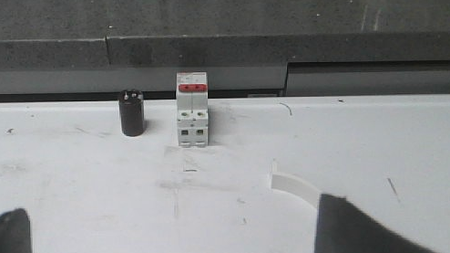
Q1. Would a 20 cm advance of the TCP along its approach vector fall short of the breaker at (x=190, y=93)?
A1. yes

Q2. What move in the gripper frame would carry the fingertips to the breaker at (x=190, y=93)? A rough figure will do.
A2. 0.02 m to the right, 0.08 m down, 0.38 m forward

